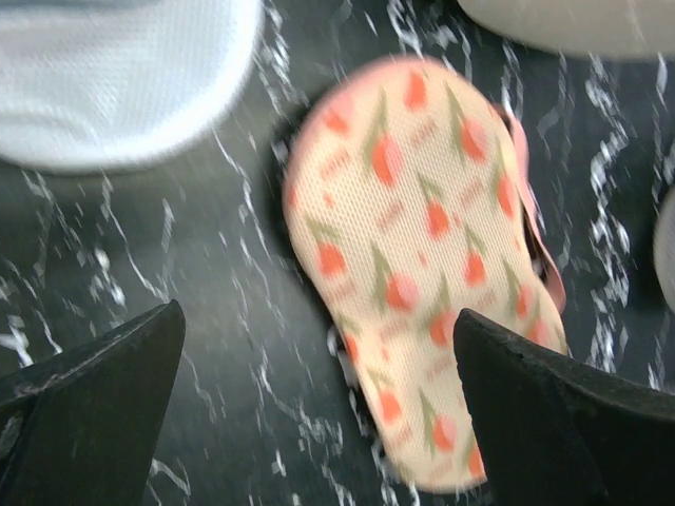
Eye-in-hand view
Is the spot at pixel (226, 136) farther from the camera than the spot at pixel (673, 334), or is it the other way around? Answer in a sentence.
That would be the spot at pixel (673, 334).
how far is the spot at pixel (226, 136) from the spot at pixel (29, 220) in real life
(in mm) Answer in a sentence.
That's roughly 117 millimetres.
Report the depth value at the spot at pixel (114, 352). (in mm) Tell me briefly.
Looks like 99 millimetres.
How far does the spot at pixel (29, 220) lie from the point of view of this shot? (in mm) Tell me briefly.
235 millimetres.
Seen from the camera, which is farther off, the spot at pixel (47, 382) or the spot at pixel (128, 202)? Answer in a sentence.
The spot at pixel (128, 202) is further.
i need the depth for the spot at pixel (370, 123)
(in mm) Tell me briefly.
Maybe 261 millimetres.
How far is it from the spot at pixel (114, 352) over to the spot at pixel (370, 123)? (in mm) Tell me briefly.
Around 200 millimetres.
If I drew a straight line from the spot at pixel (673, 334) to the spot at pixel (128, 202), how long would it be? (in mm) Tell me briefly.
562 millimetres
